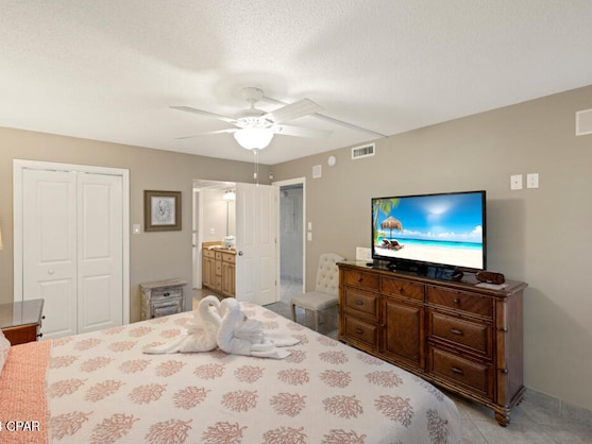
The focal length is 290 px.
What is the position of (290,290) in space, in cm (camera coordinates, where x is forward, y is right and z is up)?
(593, -10, -139)

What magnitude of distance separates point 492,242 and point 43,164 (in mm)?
4739

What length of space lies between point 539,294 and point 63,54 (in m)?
3.75

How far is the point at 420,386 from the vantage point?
4.75 ft

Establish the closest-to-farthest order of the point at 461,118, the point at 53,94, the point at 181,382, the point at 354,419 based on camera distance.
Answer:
the point at 354,419
the point at 181,382
the point at 53,94
the point at 461,118

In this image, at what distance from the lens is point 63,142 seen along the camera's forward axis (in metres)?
3.44

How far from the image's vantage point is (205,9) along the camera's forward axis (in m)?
1.35

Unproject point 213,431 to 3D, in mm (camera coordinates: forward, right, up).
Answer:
(1120, -315, -800)

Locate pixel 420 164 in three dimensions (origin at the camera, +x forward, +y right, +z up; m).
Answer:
(3.12, 1.35, 0.63)

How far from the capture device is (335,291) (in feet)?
12.3

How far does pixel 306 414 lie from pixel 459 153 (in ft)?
8.71

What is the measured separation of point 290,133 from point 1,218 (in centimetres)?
323

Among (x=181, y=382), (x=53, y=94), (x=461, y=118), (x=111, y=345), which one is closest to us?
(x=181, y=382)

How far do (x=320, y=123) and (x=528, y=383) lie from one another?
9.63 ft

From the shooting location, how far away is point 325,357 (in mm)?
1710

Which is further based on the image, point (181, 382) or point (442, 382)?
point (442, 382)

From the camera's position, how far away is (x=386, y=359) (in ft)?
9.27

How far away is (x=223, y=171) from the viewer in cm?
469

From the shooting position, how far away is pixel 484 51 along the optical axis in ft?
5.50

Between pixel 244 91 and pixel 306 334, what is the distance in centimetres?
180

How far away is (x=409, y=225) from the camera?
2.86 metres

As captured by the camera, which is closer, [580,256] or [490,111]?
[580,256]
